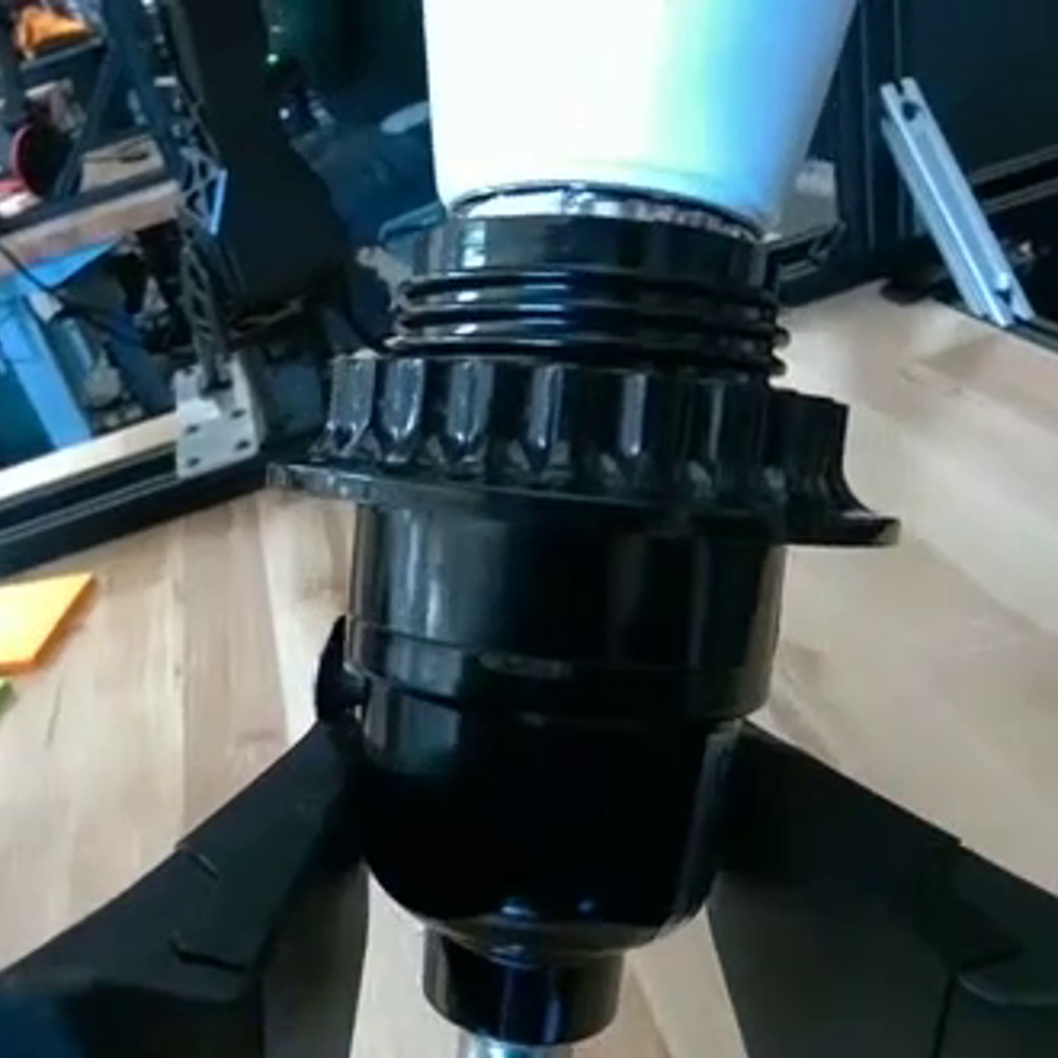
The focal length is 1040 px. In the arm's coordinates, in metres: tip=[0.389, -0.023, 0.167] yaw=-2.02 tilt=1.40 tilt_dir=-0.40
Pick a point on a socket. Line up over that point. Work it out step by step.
Socket: at (543, 642)
Going straight down, the gripper lands at: (551, 767)
Offset right in the image ≈ 0.005 m
Offset up in the image ≈ -0.017 m (measured in the arm's xy plane; from this camera angle, the point appears above the landing spot)
Image right, in the arm's axes = (cos(yaw), sin(yaw)) = (cos(-2.02), sin(-2.02)) = (-0.434, -0.901)
Image up, in the arm's axes = (-sin(yaw), cos(yaw)) = (0.901, -0.434)
Move = offset right × image right + offset up × image up = 0.005 × (-0.434, -0.901) + (-0.017) × (0.901, -0.434) = (-0.017, 0.003) m
Target = tip + move = (0.389, -0.023) + (-0.017, 0.003) = (0.372, -0.020) m
Length of the move = √((-0.017)² + 0.003²) = 0.017 m
Already lined up (within 0.02 m)? 0.017 < 0.02, so yes
